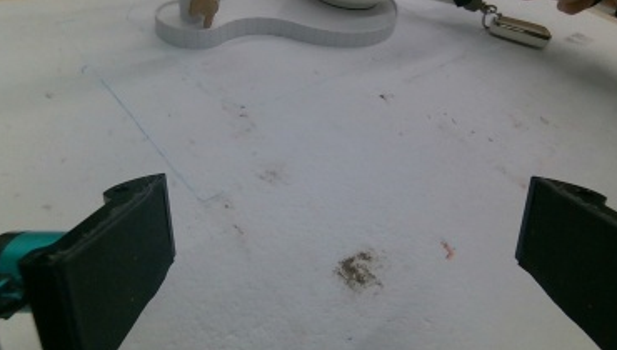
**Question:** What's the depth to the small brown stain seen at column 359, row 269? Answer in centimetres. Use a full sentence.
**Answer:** In camera coordinates, the small brown stain seen at column 359, row 269 has a depth of 18.3 centimeters.

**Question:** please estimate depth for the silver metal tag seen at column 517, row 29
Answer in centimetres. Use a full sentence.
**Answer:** From the lens, the silver metal tag seen at column 517, row 29 is about 40.2 centimeters away.

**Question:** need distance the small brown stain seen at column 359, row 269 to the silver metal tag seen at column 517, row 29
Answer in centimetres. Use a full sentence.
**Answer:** As the crow flies, the small brown stain seen at column 359, row 269 to the silver metal tag seen at column 517, row 29 is 37.0 centimeters.

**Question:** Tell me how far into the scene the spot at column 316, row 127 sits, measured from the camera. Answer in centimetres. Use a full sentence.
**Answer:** From where the picture was taken, the spot at column 316, row 127 is about 25.1 centimeters away.

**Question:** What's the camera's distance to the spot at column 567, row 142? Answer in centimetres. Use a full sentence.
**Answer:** The range from the camera to the spot at column 567, row 142 is 29.4 centimeters.

